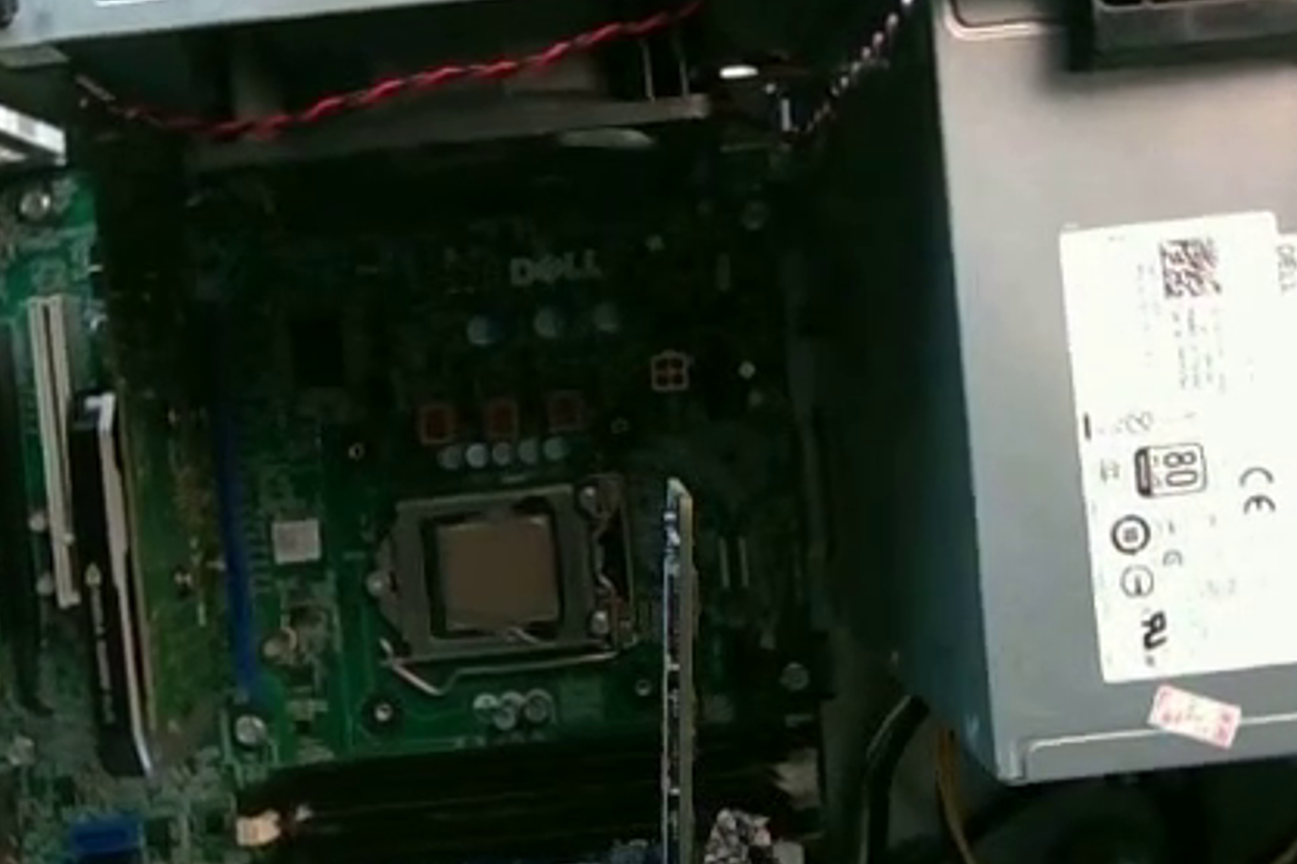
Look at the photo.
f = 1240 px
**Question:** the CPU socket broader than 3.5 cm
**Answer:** yes

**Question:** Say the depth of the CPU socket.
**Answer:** approx. 34.8 cm

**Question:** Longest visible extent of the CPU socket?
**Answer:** approx. 6.9 cm

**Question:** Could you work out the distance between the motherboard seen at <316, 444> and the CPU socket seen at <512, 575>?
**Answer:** approx. 6.7 cm

